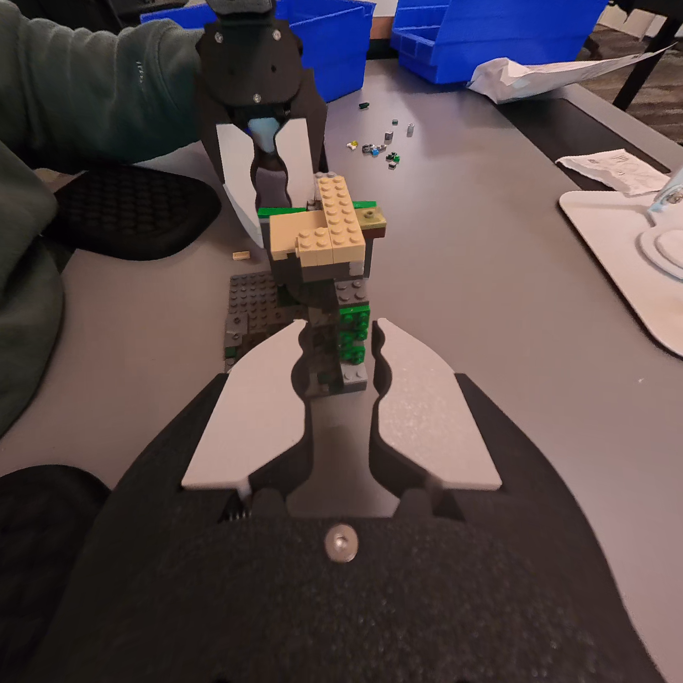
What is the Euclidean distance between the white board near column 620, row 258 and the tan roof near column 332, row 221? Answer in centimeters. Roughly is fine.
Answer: about 29 centimeters
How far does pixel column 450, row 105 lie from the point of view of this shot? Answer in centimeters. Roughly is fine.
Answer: about 48 centimeters
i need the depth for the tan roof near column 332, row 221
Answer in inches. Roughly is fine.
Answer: about 6 inches
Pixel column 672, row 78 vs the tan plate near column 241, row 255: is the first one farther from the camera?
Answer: yes
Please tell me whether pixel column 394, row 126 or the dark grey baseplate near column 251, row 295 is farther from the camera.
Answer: pixel column 394, row 126
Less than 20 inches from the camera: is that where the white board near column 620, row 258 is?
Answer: yes
